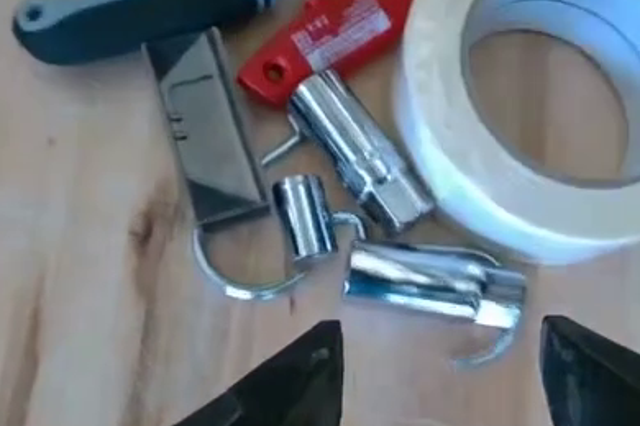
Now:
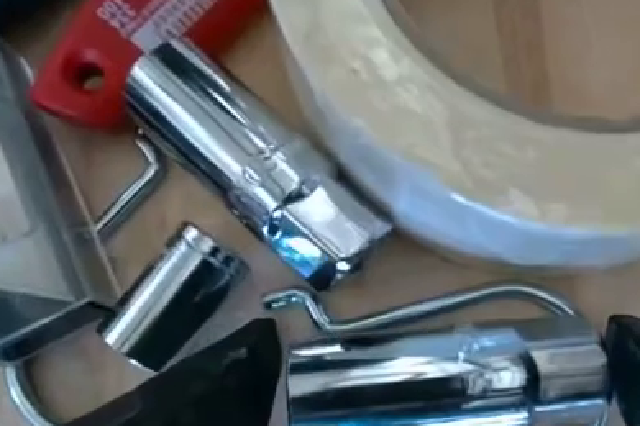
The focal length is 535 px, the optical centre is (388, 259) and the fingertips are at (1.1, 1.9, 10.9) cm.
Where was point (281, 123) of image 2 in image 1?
[379, 130]
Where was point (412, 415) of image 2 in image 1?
[412, 293]
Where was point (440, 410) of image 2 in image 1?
[427, 295]
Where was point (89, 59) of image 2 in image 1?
[278, 63]
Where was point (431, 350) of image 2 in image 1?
[432, 262]
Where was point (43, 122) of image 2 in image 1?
[239, 92]
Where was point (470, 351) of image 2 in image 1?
[452, 270]
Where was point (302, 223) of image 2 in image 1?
[382, 198]
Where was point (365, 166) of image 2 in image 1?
[426, 165]
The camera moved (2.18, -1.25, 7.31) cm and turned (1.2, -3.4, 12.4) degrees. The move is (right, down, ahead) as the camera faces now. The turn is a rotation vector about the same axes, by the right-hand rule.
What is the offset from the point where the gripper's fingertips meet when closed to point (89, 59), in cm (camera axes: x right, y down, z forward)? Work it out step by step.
Match in image 1: (278, 63)
Lens distortion: small
With the camera's turn undone = (278, 63) rotated by (-1.2, 3.4, -12.4) degrees = (274, 102)
Shift in x = 274 − 89 = 185 px
Pixels from centre = 274 − 388 = -114 px
Depth = (focal length × move right − pixels from centre × move ahead) ÷ shift = (535 × 2.18 − (-114) × 7.31) ÷ 185 = (1166.3 − (-833.34)) ÷ 185 = 1999.64 ÷ 185 = 10.8 cm
Right of the camera = (x − centre x) × depth ÷ focal length = (89 − 388) × 10.8 ÷ 535 = -6.0 cm
Down from the camera = (y − centre y) × depth ÷ focal length = (59 − 259) × 10.8 ÷ 535 = -4.0 cm
Offset = (right, down, depth) − fingertips = (-6.0, -4.0, 10.8) − (1.1, 1.9, 10.9) = (-7.1, -5.9, -0.1) cm
If I closed now, would that point be between the fingertips? no
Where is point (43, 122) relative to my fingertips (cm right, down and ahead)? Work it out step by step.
Match in image 1: (239, 92)
Lens distortion: small
With the camera's turn undone = (239, 92) rotated by (-1.2, 3.4, -12.4) degrees = (243, 138)
Shift in x = 243 − 43 = 200 px
Pixels from centre = 243 − 388 = -145 px
Depth = (focal length × move right − pixels from centre × move ahead) ÷ shift = (535 × 2.18 − (-145) × 7.31) ÷ 200 = (1166.3 − (-1059.95)) ÷ 200 = 2226.25 ÷ 200 = 11.1 cm
Right of the camera = (x − centre x) × depth ÷ focal length = (43 − 388) × 11.1 ÷ 535 = -7.2 cm
Down from the camera = (y − centre y) × depth ÷ focal length = (122 − 259) × 11.1 ÷ 535 = -2.8 cm
Offset = (right, down, depth) − fingertips = (-7.2, -2.8, 11.1) − (1.1, 1.9, 10.9) = (-8.3, -4.7, 0.2) cm
If I closed now, would that point be between the fingertips? no
